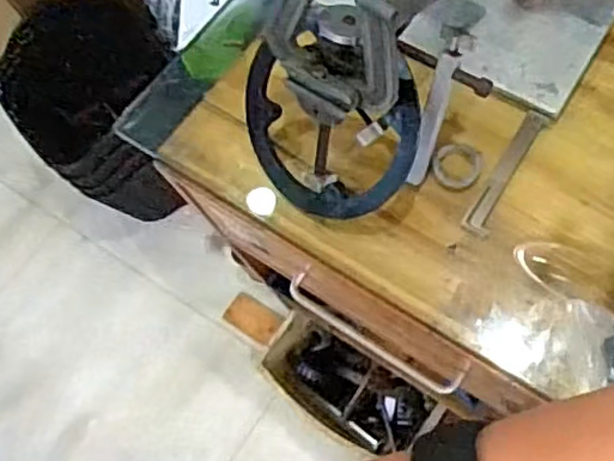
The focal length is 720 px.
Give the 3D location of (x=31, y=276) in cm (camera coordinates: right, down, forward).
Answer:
(-54.6, 8.6, 165.4)

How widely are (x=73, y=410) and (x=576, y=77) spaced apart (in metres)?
1.234

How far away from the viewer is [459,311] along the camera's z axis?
61.2 cm

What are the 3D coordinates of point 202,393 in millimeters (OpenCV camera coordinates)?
(-186, 309, 1499)

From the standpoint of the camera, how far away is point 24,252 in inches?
66.67

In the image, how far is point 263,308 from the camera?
1531 mm

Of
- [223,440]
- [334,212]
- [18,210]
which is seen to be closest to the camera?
[334,212]

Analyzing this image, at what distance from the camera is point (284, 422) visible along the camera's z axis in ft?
4.871

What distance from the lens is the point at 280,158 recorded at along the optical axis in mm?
686

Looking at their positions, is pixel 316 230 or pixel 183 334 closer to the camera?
pixel 316 230

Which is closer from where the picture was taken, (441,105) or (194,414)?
(441,105)

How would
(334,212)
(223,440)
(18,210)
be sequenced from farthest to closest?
(18,210) > (223,440) > (334,212)

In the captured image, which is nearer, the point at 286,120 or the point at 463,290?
the point at 463,290

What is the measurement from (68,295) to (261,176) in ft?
3.283

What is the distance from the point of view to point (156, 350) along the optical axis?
153.0 centimetres

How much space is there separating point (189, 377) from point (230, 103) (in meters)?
0.878

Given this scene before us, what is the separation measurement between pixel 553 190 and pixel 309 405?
73.3cm

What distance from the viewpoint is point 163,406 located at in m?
1.511

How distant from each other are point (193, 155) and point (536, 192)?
339 mm

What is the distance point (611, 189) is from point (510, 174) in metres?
0.094

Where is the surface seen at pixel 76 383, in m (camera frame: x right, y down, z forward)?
(-0.428, 0.290, 1.559)

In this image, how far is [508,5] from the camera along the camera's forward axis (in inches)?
27.74

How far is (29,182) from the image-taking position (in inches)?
71.61
